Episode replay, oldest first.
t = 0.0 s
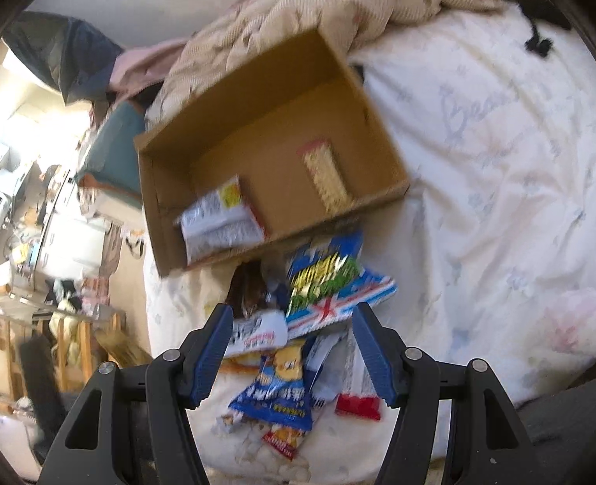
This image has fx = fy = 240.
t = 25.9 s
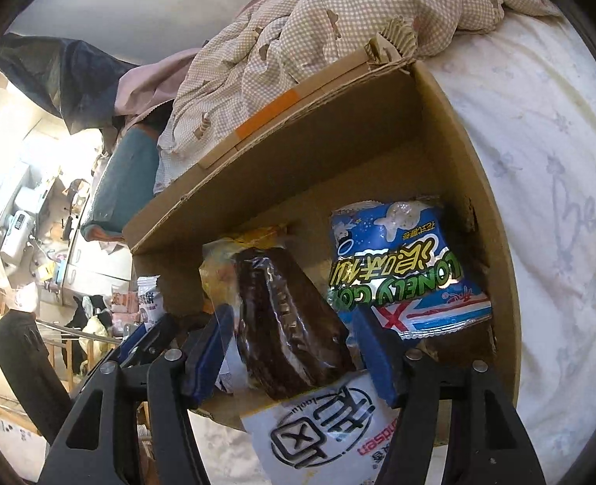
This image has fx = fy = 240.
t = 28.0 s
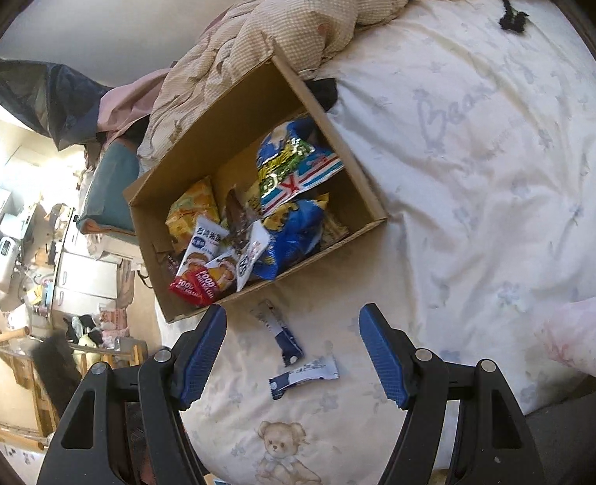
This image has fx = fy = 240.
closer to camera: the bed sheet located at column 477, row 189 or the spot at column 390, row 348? spot at column 390, row 348
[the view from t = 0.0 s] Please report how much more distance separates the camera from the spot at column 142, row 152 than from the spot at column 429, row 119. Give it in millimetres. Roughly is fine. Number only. 39
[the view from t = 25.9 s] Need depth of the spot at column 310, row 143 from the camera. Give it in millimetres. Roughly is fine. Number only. 129
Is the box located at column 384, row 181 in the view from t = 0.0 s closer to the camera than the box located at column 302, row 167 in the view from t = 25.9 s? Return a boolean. false
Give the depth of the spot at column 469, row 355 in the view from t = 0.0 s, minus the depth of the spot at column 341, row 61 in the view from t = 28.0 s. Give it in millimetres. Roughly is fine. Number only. -180
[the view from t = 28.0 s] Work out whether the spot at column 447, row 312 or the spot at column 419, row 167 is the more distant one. spot at column 419, row 167
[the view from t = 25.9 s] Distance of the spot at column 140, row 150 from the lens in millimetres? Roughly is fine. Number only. 608
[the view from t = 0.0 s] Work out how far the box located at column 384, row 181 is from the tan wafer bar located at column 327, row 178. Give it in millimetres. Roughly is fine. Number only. 64
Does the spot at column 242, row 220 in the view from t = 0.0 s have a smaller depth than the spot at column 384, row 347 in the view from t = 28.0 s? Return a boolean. false
